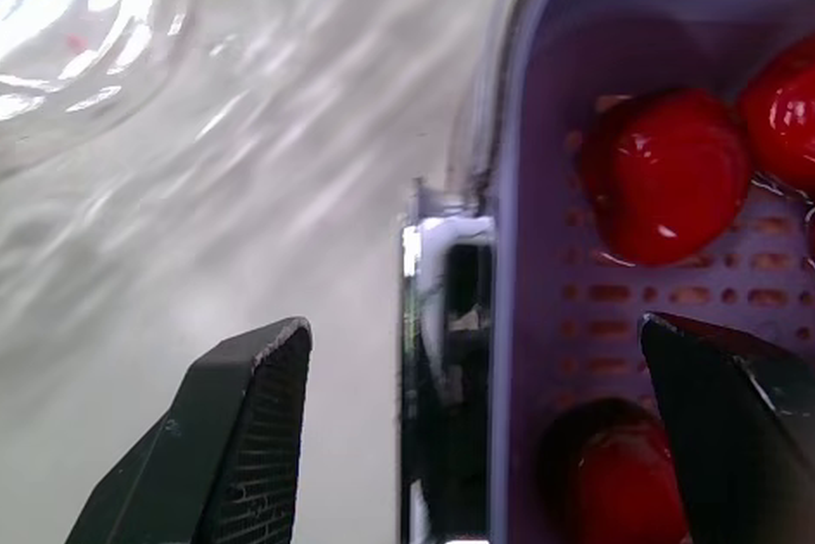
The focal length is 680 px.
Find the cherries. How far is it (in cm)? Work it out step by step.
Position in the image: (669, 170)
Edge pixels: (640, 96), (694, 252)
Apparent span = sqrt((694 - 640)^2 + (252 - 96)^2) = 165 px
Actual span ≈ 3.1 cm
Depth = focal length * actual span / apparent span = 680 * 3.1 / 165 = 12.8 cm
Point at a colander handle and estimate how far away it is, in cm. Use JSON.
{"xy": [442, 385], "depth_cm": 8.2}
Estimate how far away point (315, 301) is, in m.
0.155
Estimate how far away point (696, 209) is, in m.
0.124
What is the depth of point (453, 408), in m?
0.083
